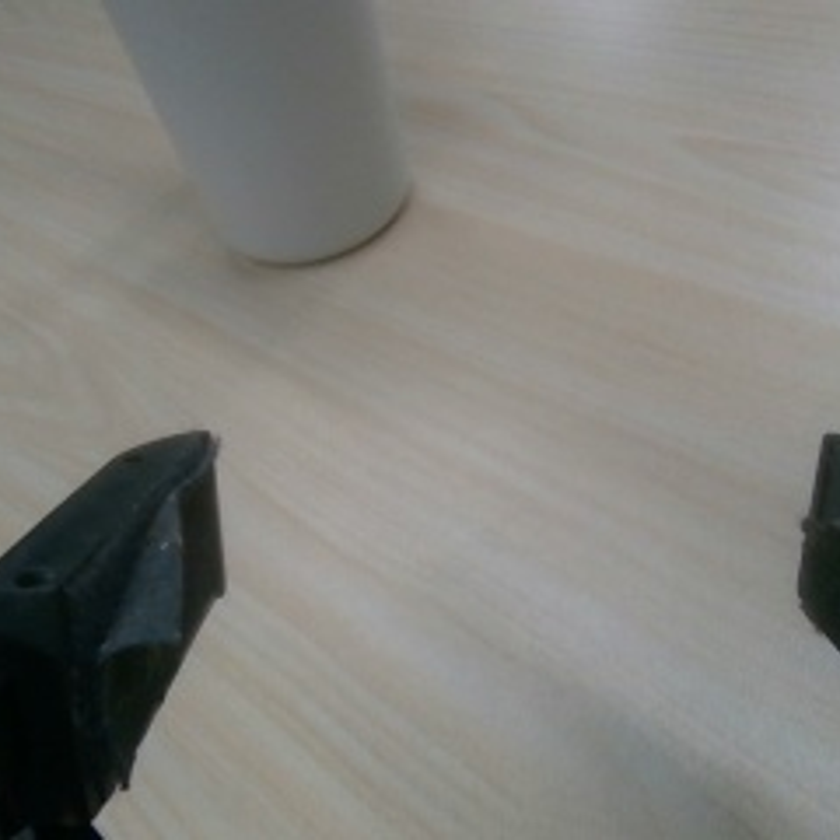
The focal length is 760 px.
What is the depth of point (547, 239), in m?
0.237
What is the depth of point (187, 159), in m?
0.240
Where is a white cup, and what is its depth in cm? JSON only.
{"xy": [257, 68], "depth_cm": 20.2}
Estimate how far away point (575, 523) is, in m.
0.171
